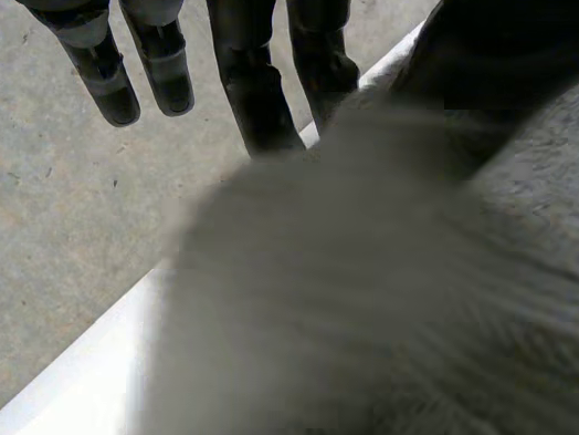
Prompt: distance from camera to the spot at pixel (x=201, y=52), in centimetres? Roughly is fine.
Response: Roughly 52 centimetres

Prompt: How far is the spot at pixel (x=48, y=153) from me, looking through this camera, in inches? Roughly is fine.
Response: Roughly 18 inches

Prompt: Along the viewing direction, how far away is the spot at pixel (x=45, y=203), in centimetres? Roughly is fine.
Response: Roughly 47 centimetres

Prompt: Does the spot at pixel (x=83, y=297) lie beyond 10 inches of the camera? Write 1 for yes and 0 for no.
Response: 1

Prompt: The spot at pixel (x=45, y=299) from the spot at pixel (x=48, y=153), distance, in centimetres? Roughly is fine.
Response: Roughly 16 centimetres

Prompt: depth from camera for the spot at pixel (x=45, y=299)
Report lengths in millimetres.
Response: Roughly 475 millimetres

